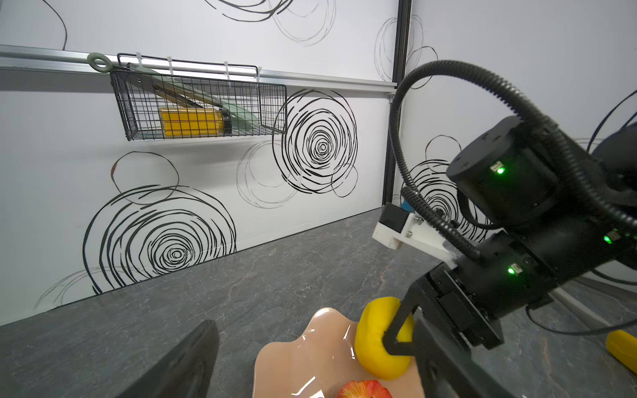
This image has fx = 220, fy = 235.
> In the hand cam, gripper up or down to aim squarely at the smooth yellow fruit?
It has to go down to point at the smooth yellow fruit.
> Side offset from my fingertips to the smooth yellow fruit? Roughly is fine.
Probably 75 mm to the right.
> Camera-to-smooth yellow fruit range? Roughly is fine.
Roughly 234 mm from the viewpoint.
